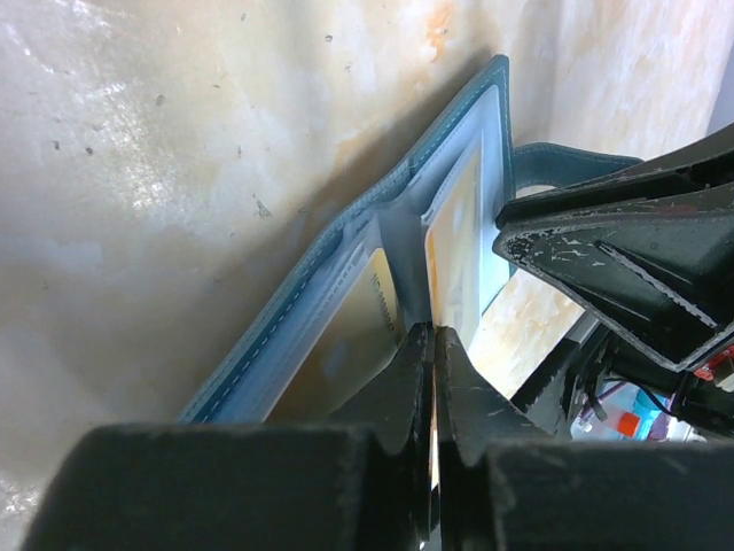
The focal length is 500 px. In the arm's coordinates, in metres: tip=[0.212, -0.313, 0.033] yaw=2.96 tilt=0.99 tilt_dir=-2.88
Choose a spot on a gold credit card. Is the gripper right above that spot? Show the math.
Gold credit card: at (354, 347)
Spot straight below the gripper: (379, 317)
Offset right in the picture ≈ -0.029 m
Offset up in the picture ≈ 0.014 m, after correcting for the viewing angle (in raw pixels, the point is below the landing spot)
Picture right, in the arm's axes = (cos(yaw), sin(yaw)) = (cos(2.96), sin(2.96)) = (-0.984, 0.181)
Picture up, in the arm's axes = (-sin(yaw), cos(yaw)) = (-0.181, -0.984)
Move = offset right × picture right + offset up × picture up = -0.029 × (-0.984, 0.181) + 0.014 × (-0.181, -0.984) = (0.026, -0.019) m
New position = tip + move = (0.212, -0.313) + (0.026, -0.019) = (0.238, -0.332) m
Distance to move = √(0.026² + (-0.019)²) = 0.032 m
Lined up (within 0.02 m)? 0.032 ≥ 0.02, so no
